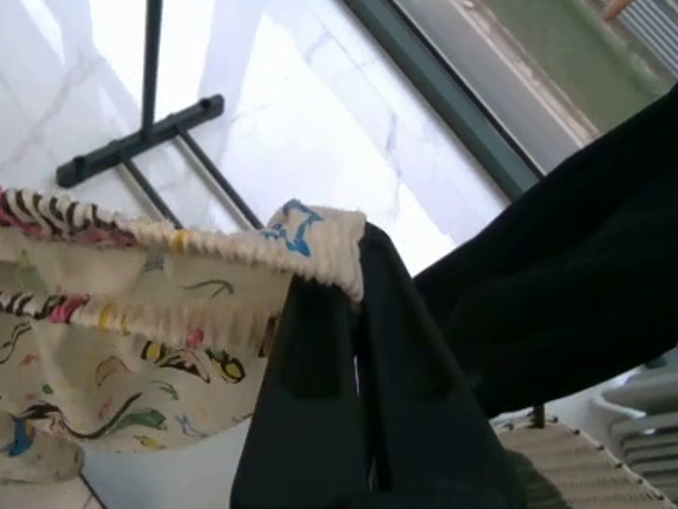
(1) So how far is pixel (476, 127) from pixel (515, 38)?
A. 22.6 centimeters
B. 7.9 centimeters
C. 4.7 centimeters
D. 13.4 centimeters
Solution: A.
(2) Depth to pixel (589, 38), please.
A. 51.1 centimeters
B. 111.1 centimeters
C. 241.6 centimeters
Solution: B.
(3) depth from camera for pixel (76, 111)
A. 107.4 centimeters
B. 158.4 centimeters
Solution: A.
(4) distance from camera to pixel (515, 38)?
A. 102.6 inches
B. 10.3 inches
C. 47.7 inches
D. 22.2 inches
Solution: C.
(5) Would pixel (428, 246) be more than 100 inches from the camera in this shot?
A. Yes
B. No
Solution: B.
